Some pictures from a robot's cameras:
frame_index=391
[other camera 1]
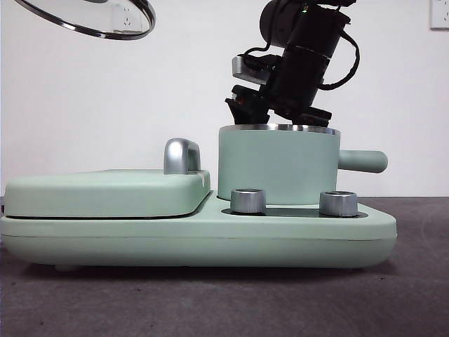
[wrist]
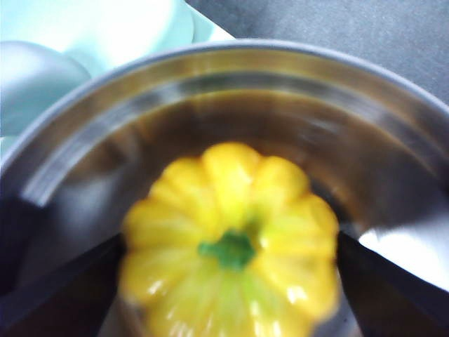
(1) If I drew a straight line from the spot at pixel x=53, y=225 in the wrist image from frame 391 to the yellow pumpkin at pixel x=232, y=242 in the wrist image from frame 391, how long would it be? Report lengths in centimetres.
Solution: 6.2 cm.
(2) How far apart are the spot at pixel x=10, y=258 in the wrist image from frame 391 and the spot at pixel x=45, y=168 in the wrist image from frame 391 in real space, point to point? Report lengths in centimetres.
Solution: 3.0 cm.
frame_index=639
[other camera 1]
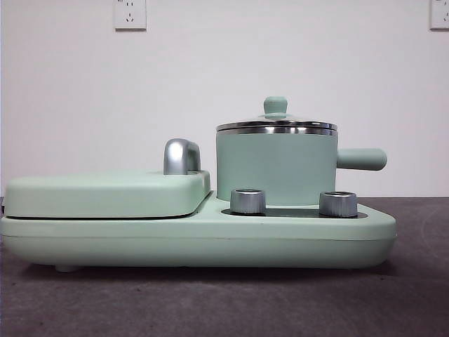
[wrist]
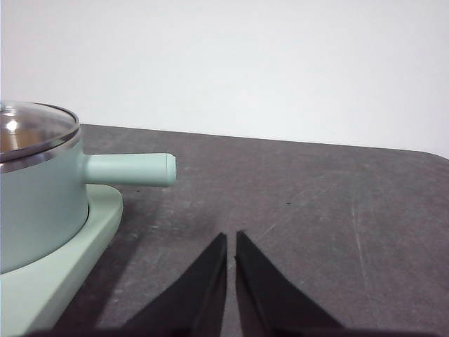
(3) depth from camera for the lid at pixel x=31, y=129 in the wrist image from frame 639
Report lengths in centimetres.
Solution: 30.0 cm.
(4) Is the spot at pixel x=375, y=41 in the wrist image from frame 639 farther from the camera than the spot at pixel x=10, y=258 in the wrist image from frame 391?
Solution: Yes.
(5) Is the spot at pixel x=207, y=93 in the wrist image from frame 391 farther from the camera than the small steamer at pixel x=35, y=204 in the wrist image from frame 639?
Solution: No.
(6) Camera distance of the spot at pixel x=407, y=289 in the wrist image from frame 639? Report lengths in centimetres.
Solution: 33.0 cm.
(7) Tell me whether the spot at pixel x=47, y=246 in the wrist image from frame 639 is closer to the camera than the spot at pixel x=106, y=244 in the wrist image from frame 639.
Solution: Yes.
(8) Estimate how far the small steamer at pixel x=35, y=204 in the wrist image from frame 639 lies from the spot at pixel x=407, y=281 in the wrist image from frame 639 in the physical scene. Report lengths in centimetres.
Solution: 36.3 cm.
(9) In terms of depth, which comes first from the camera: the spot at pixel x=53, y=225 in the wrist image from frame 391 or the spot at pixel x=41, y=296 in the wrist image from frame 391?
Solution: The spot at pixel x=41, y=296 in the wrist image from frame 391.
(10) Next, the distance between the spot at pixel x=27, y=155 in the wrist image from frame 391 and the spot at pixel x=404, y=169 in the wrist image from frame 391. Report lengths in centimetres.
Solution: 11.0 cm.
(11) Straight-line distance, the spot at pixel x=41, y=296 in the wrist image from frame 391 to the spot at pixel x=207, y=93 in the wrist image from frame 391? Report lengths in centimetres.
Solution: 6.9 cm.
